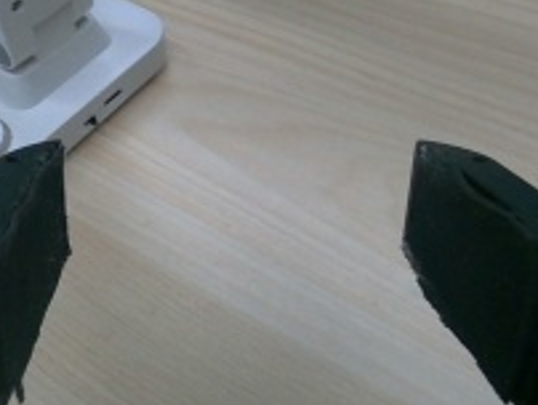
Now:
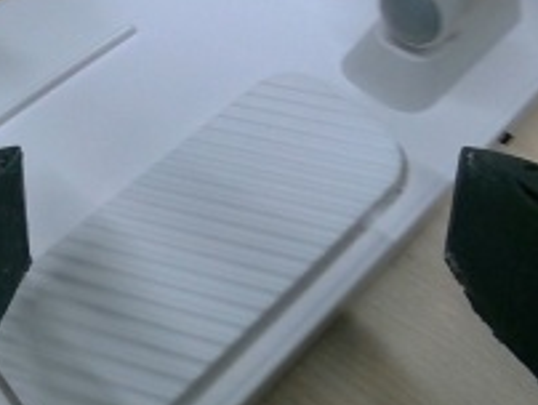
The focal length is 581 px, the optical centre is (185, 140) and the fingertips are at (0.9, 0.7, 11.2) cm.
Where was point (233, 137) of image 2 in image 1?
out of view
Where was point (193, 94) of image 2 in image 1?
out of view
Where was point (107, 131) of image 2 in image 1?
out of view
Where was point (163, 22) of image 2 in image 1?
out of view
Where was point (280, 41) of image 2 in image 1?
out of view
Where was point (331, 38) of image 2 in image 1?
out of view
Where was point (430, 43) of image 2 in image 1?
[11, 67]
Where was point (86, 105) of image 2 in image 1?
out of view
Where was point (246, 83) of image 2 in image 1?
out of view
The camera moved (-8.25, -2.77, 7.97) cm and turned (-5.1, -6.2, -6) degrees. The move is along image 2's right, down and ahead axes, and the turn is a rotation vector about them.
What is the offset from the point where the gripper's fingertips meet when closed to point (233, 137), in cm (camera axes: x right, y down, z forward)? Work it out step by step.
In image 1: out of view, so can't triangulate
Estimated depth ≈ 12.6 cm
Right of the camera = (x - centre x) · depth / focal length = (233 - 185) · 12.6 / 581 = 1.0 cm
Down from the camera = (y - centre y) · depth / focal length = (137 - 140) · 12.6 / 581 = -0.1 cm
Offset = (right, down, depth) - fingertips = (1.0, -0.1, 12.6) - (0.9, 0.7, 11.2) = (0.1, -0.8, 1.4) cm
Is that point where the fingertips would close? no
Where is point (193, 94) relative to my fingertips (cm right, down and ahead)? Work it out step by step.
In image 1: out of view, so can't triangulate
Estimated depth ≈ 13.8 cm
Right of the camera = (x - centre x) · depth / focal length = (193 - 185) · 13.8 / 581 = 0.2 cm
Down from the camera = (y - centre y) · depth / focal length = (94 - 140) · 13.8 / 581 = -1.1 cm
Offset = (right, down, depth) - fingertips = (0.2, -1.1, 13.8) - (0.9, 0.7, 11.2) = (-0.7, -1.8, 2.6) cm
Is that point where the fingertips would close? no
